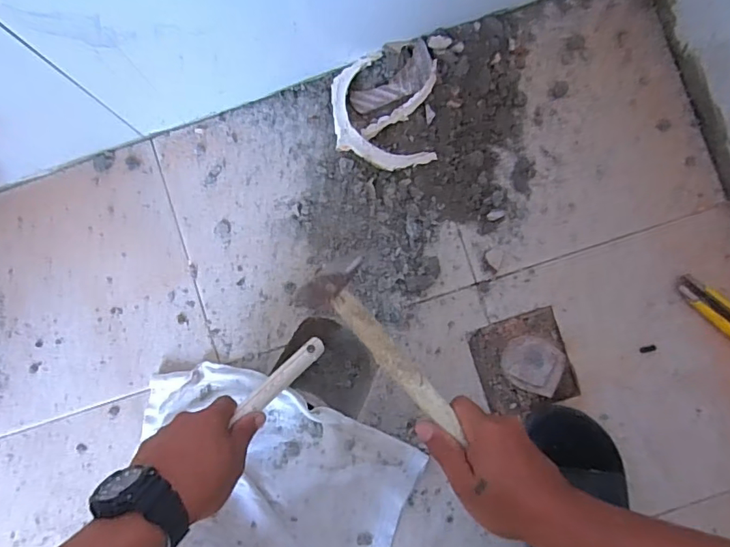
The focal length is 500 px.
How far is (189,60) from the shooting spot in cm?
45.0

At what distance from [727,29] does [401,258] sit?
411 mm

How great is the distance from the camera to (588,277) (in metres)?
0.571

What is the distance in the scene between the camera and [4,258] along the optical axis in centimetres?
56.2

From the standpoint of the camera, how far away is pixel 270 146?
0.573m

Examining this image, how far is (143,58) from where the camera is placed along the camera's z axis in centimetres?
42.2

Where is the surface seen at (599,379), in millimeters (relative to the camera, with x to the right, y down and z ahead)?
(261, 118, 565)

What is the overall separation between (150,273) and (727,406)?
65.7 cm

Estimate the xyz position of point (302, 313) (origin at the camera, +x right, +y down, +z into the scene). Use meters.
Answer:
(-0.070, 0.045, 0.562)

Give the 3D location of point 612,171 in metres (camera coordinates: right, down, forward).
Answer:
(0.285, -0.118, 0.586)

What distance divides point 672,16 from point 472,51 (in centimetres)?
23.9

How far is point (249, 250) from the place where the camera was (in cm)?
56.4

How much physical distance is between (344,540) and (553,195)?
450 millimetres

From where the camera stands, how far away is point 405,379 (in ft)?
1.388

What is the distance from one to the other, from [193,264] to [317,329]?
162 millimetres

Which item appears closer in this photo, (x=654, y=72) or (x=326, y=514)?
(x=326, y=514)

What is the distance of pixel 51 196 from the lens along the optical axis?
561 millimetres

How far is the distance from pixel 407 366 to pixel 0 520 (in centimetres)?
49.3

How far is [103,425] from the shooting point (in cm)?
54.8
